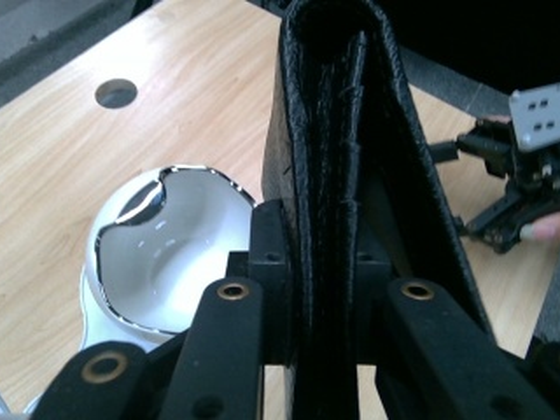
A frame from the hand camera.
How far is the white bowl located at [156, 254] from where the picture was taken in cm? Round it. 34 cm
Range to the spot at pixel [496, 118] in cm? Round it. 36 cm
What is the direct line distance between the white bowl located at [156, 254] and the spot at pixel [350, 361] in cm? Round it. 29 cm
